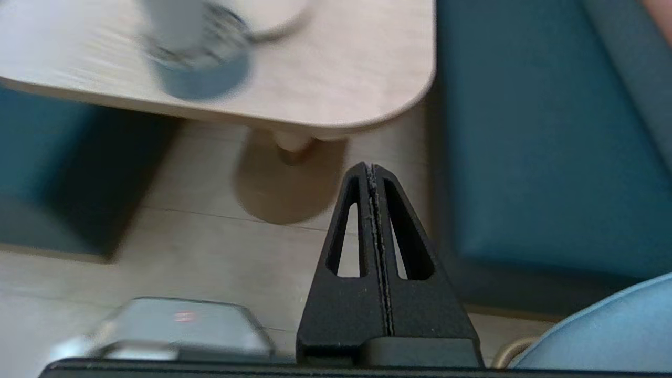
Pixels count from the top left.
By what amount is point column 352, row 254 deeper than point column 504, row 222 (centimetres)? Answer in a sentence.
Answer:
Measured from the camera, point column 352, row 254 sits behind point column 504, row 222 by 37.6 centimeters.
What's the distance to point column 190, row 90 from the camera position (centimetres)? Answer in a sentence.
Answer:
In this image, the depth of point column 190, row 90 is roughly 37.5 centimeters.
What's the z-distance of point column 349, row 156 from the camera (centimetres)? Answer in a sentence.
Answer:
In this image, the depth of point column 349, row 156 is roughly 125.4 centimeters.
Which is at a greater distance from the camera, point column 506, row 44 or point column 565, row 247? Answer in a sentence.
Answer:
In this photo, of point column 506, row 44 and point column 565, row 247, the more distant one is point column 506, row 44.
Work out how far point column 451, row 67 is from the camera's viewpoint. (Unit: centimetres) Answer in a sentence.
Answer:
The distance from the camera to point column 451, row 67 is 97.0 centimeters.
